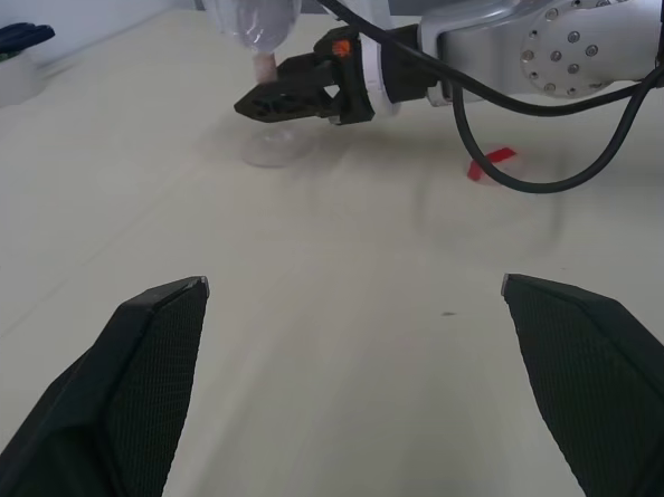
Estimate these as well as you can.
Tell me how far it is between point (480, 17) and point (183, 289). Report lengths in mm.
around 249 millimetres

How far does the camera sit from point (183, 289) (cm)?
around 9.1 centimetres

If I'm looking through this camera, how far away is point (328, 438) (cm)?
around 18.7 centimetres

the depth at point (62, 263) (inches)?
around 11.4 inches

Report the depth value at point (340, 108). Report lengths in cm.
around 31.1 centimetres

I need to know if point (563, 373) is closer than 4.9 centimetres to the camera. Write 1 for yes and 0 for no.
0

